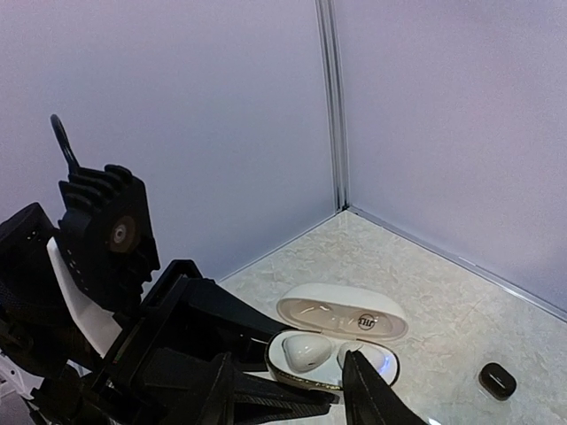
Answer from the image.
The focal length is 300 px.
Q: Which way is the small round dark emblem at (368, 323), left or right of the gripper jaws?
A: Right.
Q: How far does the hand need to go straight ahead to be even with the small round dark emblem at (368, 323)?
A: 0.7 inches.
